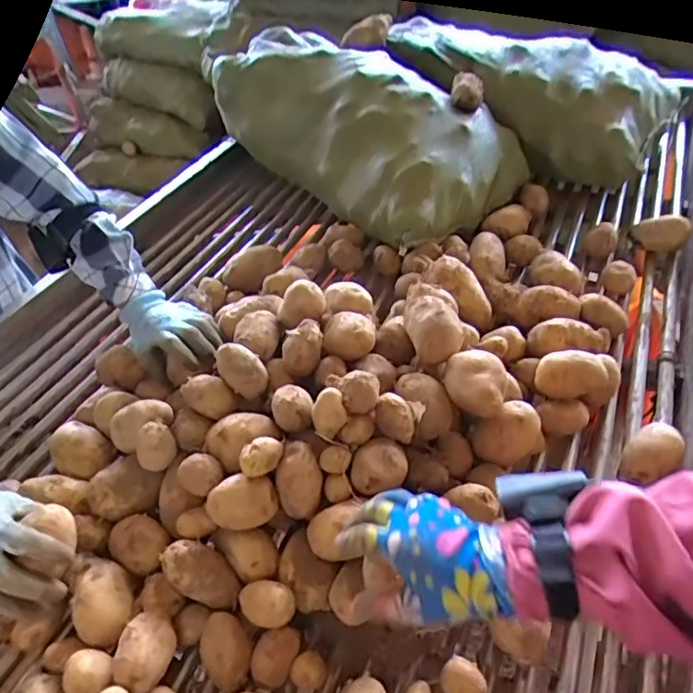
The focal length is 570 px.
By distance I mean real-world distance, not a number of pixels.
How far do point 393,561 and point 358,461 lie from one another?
0.489 feet

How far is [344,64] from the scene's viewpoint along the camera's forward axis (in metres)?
1.170

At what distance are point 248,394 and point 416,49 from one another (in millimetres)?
1020

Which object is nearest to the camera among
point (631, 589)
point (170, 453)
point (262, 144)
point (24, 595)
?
point (631, 589)

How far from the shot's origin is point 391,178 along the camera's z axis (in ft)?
3.385

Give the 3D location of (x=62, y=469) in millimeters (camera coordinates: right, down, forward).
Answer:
(-344, 149, 694)

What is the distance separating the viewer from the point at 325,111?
118.1 centimetres

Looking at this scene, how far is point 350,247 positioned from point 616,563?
72.9 cm

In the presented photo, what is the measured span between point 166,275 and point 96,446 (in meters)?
0.502

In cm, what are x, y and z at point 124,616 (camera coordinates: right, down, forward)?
(-21.3, 25.9, 55.1)

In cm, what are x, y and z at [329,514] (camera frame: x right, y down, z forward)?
(-1.7, 16.5, 56.3)

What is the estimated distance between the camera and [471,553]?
43.4 centimetres

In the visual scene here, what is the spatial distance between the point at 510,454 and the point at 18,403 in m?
0.699

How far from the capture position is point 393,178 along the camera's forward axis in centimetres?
102.8

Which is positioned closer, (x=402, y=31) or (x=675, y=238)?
(x=675, y=238)

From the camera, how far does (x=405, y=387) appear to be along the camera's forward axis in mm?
668

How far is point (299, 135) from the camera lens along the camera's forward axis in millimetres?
1221

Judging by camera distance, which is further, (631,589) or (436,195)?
(436,195)

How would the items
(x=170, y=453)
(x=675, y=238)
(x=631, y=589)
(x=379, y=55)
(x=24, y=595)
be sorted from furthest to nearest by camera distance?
(x=379, y=55) → (x=675, y=238) → (x=170, y=453) → (x=24, y=595) → (x=631, y=589)

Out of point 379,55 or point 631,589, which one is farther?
point 379,55

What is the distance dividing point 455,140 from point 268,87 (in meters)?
0.408

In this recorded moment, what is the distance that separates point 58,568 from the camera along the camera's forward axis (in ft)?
1.814

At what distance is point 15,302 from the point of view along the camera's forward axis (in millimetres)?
930
